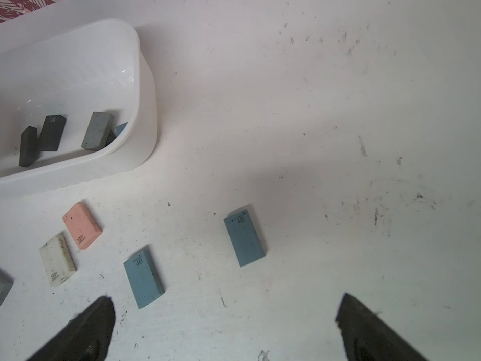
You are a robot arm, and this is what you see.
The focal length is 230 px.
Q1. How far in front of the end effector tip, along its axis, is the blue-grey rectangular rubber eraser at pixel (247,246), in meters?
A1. 0.102 meters

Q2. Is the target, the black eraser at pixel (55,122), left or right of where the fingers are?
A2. left

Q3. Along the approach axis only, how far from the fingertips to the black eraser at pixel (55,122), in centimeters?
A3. 23.6 centimeters

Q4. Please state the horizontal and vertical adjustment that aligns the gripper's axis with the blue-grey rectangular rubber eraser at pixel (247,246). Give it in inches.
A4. 0.8 inches right, 2.4 inches down

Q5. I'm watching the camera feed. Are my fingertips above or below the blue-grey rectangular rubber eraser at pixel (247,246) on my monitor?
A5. below

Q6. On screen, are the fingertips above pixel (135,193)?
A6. no

